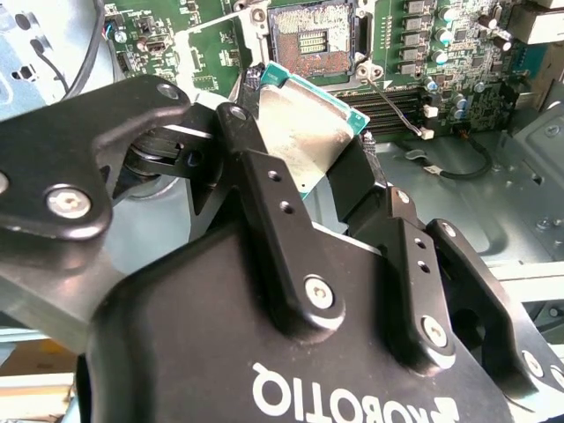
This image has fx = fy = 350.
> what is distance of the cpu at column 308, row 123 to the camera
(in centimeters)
12 cm
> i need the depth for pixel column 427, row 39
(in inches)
9 in
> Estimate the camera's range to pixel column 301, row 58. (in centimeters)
24 cm
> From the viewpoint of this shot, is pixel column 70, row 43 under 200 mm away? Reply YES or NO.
NO
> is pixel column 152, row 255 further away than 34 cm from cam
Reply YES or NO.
NO
